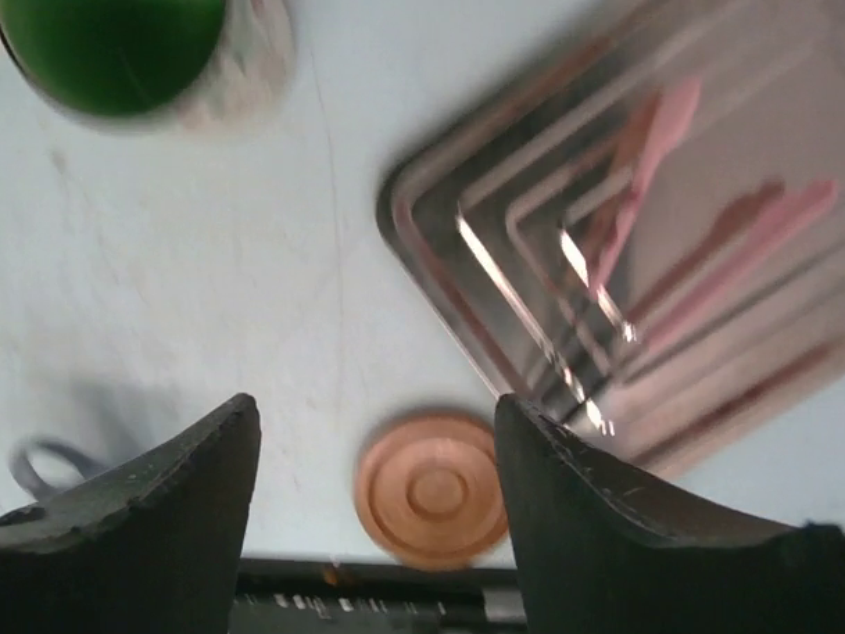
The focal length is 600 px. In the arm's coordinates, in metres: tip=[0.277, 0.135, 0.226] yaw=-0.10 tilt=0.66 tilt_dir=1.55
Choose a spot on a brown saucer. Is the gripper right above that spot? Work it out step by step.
Brown saucer: pixel (430, 512)
Going straight down, the gripper lands at: (402, 281)
Offset right in the picture ~ 0.018 m
Offset up in the picture ~ -0.153 m
Picture right, in the arm's axes = (cos(yaw), sin(yaw)) = (cos(-0.10), sin(-0.10)) = (0.995, -0.100)
Picture up, in the arm's axes = (-sin(yaw), cos(yaw)) = (0.100, 0.995)
Move = offset right * picture right + offset up * picture up = 0.018 * (0.995, -0.100) + (-0.153) * (0.100, 0.995) = (0.003, -0.154) m
Goal = tip + move = (0.277, 0.135) + (0.003, -0.154) = (0.280, -0.019) m
Length of the move = sqrt(0.003**2 + (-0.154)**2) = 0.154 m
Lined up (within 0.02 m)? 0.154 >= 0.02, so no
